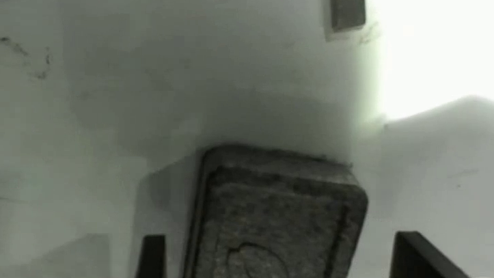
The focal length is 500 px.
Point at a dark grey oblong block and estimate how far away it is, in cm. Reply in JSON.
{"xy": [279, 214], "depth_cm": 14.6}
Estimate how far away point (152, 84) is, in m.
0.167
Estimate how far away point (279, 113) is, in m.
0.167
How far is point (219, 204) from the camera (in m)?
0.147
